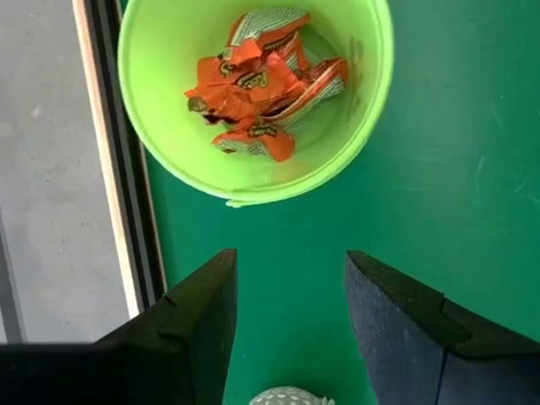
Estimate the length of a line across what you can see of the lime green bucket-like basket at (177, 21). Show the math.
Physical size ≈ 14.2 cm
Edges: (124, 97), (385, 97)
Size in the image = 385 − 124 = 261 px
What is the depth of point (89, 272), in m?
1.359
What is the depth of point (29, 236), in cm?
139.3
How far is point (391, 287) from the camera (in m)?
0.081
